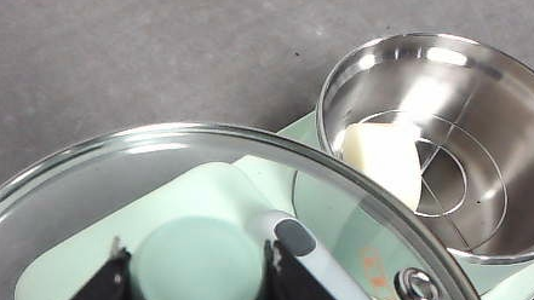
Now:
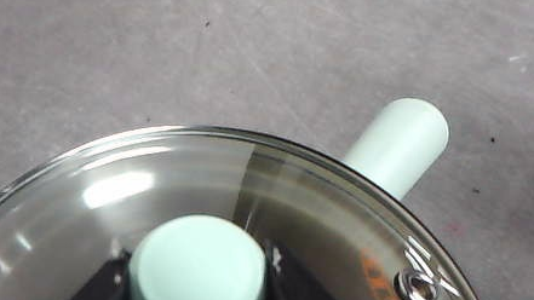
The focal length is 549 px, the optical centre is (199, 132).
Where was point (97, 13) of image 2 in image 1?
out of view
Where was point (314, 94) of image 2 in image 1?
[517, 45]
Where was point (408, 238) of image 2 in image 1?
moved
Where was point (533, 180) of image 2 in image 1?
out of view
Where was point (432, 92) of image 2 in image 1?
out of view
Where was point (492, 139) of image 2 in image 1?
out of view
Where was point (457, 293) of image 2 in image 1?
moved
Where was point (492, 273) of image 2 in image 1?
out of view
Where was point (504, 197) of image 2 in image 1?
out of view
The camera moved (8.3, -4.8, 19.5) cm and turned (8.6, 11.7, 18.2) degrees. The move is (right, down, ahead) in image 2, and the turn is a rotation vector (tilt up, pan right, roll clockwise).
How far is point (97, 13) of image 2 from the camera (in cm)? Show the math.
Same point in image 1: out of view, so can't triangulate
Depth ~ 49.3 cm
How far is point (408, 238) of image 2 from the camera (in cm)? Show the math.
Same point in image 1: it moved, so can't triangulate
Depth ~ 16.2 cm
